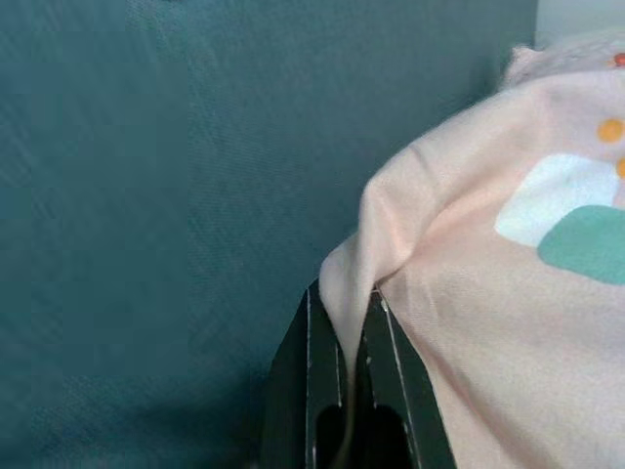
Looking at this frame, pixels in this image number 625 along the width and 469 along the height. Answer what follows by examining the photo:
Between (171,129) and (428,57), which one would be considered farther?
(428,57)

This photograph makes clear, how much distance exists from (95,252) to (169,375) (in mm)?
61

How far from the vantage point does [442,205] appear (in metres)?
0.107

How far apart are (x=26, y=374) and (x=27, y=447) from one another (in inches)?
1.01

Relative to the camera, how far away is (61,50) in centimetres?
11.3

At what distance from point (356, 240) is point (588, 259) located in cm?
6.9

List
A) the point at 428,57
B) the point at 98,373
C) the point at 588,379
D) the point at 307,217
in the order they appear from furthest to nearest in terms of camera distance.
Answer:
the point at 428,57, the point at 307,217, the point at 98,373, the point at 588,379

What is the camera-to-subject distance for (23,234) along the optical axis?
0.371ft

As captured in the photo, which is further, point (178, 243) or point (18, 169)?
point (178, 243)

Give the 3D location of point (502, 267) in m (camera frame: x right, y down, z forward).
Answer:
(0.050, 0.009, 0.106)

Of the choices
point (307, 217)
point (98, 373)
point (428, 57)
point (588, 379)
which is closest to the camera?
point (588, 379)

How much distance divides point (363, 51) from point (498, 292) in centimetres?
17.5

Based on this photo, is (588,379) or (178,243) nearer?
(588,379)

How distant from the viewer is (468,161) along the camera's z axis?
108 millimetres

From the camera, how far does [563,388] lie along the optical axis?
0.092 m

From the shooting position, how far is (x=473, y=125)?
0.111 m

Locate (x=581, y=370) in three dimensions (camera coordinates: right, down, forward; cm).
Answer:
(6.4, 3.3, 9.4)

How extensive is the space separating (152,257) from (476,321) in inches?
4.33

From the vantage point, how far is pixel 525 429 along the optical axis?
90 millimetres

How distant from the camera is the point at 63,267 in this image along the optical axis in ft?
0.400

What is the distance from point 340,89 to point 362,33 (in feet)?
0.126

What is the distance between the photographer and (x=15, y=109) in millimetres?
107

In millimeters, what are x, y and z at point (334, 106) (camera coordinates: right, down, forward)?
(11, -68, 214)
